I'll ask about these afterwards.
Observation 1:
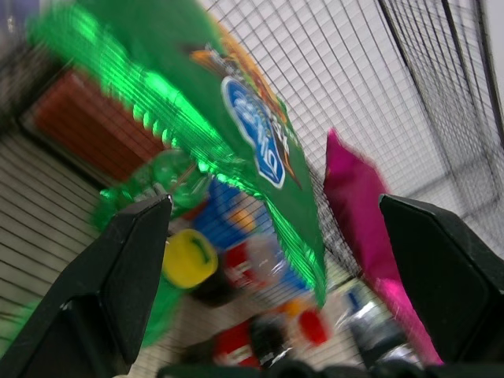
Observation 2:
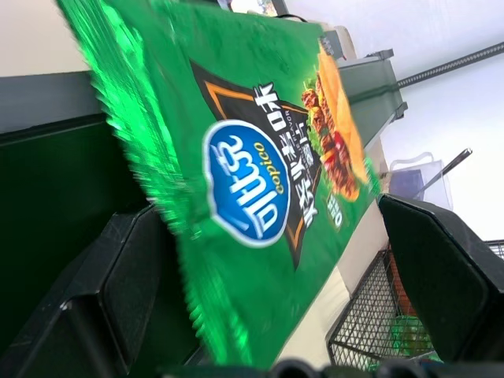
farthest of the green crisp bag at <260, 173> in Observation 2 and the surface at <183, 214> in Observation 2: the green crisp bag at <260, 173> in Observation 2
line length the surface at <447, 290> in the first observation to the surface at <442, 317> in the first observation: 8 mm
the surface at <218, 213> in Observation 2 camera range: 95 mm
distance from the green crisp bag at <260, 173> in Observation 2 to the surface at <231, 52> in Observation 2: 46 mm
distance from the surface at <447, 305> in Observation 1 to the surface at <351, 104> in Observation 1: 548 mm
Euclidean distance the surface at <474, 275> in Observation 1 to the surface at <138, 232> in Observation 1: 76 mm
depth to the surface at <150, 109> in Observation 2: 84 mm
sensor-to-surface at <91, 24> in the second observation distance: 78 mm
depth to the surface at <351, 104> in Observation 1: 569 mm
